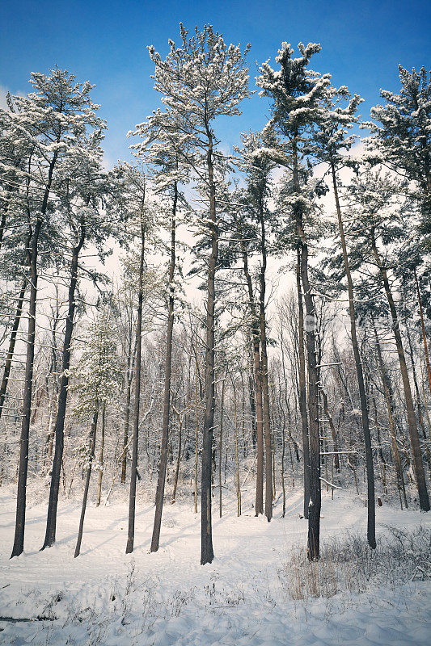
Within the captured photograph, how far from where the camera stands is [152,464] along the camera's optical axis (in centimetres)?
2862

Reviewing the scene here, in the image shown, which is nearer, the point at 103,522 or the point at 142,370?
the point at 103,522

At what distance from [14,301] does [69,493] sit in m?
14.9

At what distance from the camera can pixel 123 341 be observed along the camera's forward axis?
27.3 metres

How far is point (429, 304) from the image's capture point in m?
17.5

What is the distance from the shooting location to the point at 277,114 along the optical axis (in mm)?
11203

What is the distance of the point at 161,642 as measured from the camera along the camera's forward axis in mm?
5109

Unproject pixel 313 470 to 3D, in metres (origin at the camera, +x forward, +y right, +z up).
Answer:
(9.98, 3.09, -4.65)

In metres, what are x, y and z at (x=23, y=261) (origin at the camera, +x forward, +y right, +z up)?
(15.08, -9.17, 2.95)

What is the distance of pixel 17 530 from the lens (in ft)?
38.2

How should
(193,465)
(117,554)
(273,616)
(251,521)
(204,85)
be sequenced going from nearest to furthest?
(273,616)
(204,85)
(117,554)
(251,521)
(193,465)

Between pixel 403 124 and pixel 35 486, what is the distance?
30239 millimetres

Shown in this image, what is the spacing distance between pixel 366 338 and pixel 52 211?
1898cm

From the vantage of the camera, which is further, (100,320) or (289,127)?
(100,320)

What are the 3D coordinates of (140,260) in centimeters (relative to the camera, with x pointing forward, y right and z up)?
(1513, -360, 300)

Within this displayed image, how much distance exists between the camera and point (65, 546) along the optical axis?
1366 centimetres

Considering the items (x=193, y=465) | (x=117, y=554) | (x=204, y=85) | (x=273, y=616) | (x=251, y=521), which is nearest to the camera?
(x=273, y=616)

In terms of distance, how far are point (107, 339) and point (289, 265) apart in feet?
34.1

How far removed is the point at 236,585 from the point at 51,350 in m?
26.9

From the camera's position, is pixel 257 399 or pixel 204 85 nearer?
pixel 204 85

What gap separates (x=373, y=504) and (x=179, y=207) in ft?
48.4

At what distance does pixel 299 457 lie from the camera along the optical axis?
102ft

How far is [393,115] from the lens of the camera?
14.3 m
